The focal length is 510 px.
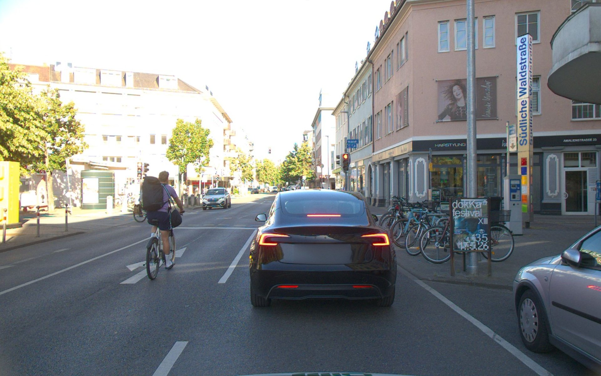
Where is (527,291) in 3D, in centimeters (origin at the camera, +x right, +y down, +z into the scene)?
(224, 102, 509)

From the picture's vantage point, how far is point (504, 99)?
25989 millimetres

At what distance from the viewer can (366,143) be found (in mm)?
42836

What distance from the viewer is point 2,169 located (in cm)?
1891

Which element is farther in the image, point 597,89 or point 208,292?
point 597,89

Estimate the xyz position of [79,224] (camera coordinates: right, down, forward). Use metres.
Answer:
(-10.00, 1.68, 22.39)

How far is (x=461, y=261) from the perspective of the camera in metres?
10.0

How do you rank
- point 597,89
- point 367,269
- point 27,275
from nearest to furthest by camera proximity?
point 367,269 < point 27,275 < point 597,89

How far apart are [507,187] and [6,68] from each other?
808 inches

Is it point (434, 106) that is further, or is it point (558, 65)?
point (434, 106)

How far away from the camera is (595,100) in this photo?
14.2 m

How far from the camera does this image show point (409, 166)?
91.4 feet

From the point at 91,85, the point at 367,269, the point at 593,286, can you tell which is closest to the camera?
the point at 593,286

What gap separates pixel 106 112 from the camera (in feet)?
257

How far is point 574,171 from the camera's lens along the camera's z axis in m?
29.1

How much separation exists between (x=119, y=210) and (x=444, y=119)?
22.7 meters

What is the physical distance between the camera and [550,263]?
4736 millimetres

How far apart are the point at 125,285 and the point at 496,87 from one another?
2309 cm

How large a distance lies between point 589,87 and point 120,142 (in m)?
76.4

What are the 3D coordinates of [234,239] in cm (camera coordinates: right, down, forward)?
(-206, 150, 1475)

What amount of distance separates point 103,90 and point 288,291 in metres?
80.3

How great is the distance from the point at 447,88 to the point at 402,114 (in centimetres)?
365

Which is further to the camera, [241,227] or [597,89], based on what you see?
[241,227]
